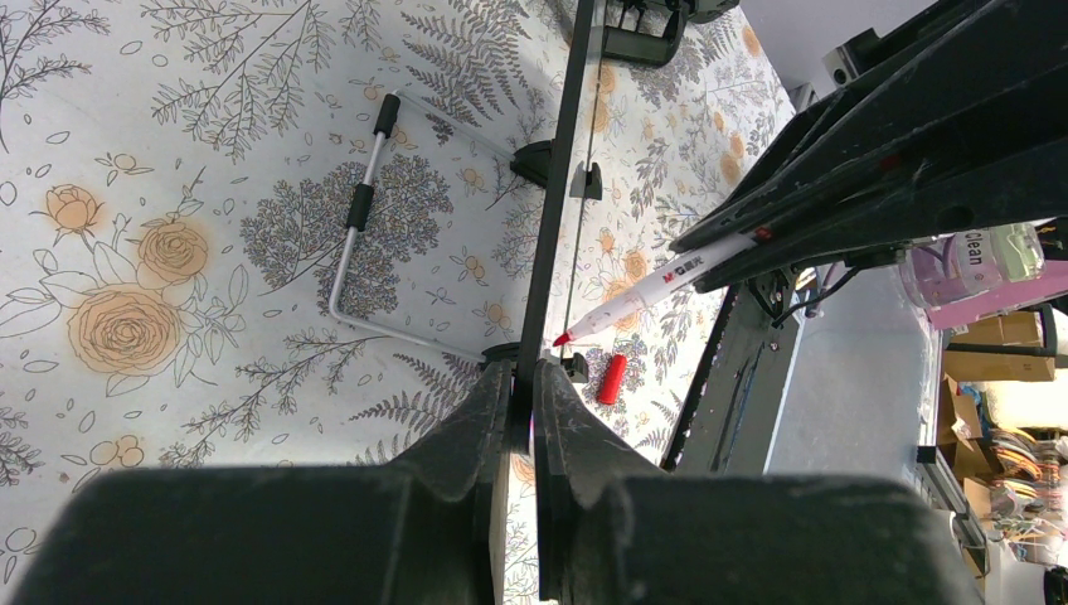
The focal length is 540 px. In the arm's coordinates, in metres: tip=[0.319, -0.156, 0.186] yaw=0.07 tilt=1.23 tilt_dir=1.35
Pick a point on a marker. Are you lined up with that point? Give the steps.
Marker: at (692, 264)
Going straight down, the gripper lands at: (324, 411)
Gap right in the picture ≈ 0.063 m
Gap up in the picture ≈ 0.044 m
Picture right, in the arm's axes = (cos(yaw), sin(yaw)) = (cos(0.07), sin(0.07)) = (0.998, 0.070)
Picture up, in the arm's axes = (-sin(yaw), cos(yaw)) = (-0.070, 0.998)
Move = gap right * picture right + gap up * picture up = 0.063 * (0.998, 0.070) + 0.044 * (-0.070, 0.998) = (0.060, 0.048) m
New position = tip + move = (0.319, -0.156) + (0.060, 0.048) = (0.379, -0.108) m
Distance to move = sqrt(0.060^2 + 0.048^2) = 0.077 m
Lined up (within 0.02 m)? 0.077 >= 0.02, so no
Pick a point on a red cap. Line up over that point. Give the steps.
Red cap: at (617, 366)
Going straight down, the gripper lands at: (324, 411)
Gap right in the picture ≈ 0.217 m
Gap up in the picture ≈ 0.044 m
Picture right, in the arm's axes = (cos(yaw), sin(yaw)) = (cos(0.07), sin(0.07)) = (0.998, 0.070)
Picture up, in the arm's axes = (-sin(yaw), cos(yaw)) = (-0.070, 0.998)
Move = gap right * picture right + gap up * picture up = 0.217 * (0.998, 0.070) + 0.044 * (-0.070, 0.998) = (0.213, 0.059) m
New position = tip + move = (0.319, -0.156) + (0.213, 0.059) = (0.532, -0.097) m
Distance to move = sqrt(0.213^2 + 0.059^2) = 0.221 m
Lined up before the move (within 0.02 m)? 0.221 >= 0.02, so no
